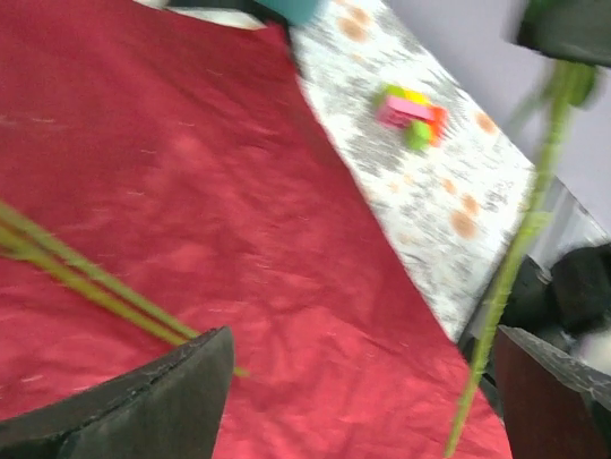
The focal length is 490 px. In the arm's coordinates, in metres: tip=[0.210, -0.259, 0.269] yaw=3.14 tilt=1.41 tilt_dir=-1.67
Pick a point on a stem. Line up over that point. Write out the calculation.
Stem: pixel (566, 68)
Where the gripper would land: (181, 455)
Gap right in the image ≈ 0.037 m
Gap up in the image ≈ 0.078 m
Image right, in the arm's axes = (cos(yaw), sin(yaw)) = (cos(3.14), sin(3.14)) = (-1.000, 0.002)
Image up, in the arm's axes = (-sin(yaw), cos(yaw)) = (-0.002, -1.000)
Move = gap right * image right + gap up * image up = 0.037 * (-1.000, 0.002) + 0.078 * (-0.002, -1.000) = (-0.037, -0.078) m
New position = tip + move = (0.210, -0.259) + (-0.037, -0.078) = (0.173, -0.337) m
Length of the move = sqrt((-0.037)^2 + (-0.078)^2) = 0.086 m
Lined up already (within 0.02 m)? 0.086 >= 0.02, so no
